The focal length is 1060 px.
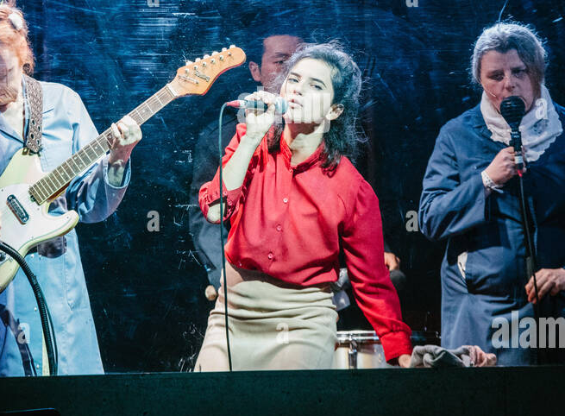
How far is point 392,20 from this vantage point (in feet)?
15.3

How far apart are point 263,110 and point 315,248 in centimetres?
65

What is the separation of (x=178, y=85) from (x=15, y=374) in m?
1.41

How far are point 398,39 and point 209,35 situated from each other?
32.9 inches

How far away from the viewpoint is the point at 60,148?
4.56 metres

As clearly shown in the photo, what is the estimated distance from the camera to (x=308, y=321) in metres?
4.64

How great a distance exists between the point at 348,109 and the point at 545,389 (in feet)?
4.92

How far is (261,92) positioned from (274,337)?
1.06m

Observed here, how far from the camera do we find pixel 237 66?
4614 mm

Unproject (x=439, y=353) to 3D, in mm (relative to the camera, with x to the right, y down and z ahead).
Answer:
(682, 630, 4665)

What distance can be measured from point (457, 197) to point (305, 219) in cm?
67

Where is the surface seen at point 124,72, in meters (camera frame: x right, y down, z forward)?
(-0.68, -0.59, 4.59)

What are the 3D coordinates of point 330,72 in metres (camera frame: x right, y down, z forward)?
(0.21, -0.60, 4.65)

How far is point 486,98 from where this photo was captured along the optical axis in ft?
15.4

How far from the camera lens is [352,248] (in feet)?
15.2

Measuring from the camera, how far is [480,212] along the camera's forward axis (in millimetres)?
4671

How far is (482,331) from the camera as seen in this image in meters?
4.67

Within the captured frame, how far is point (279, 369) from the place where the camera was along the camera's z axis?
465 cm
